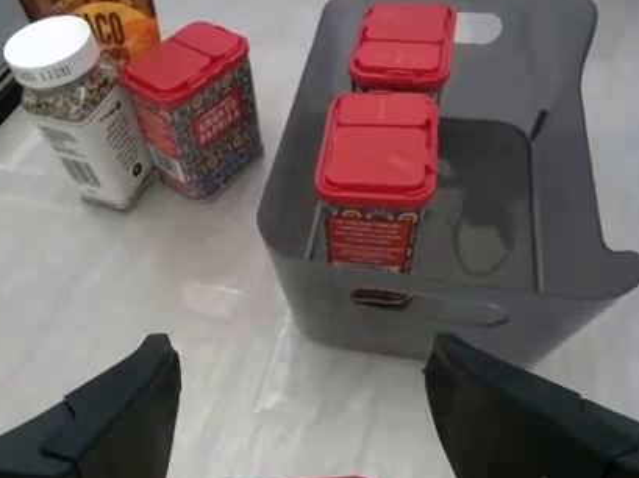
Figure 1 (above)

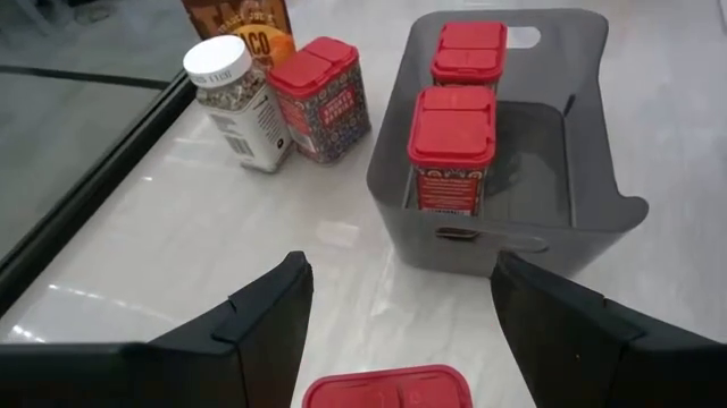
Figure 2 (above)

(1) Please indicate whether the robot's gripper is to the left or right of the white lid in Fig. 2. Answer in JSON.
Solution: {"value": "right"}
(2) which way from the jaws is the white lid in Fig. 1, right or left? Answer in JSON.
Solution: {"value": "left"}
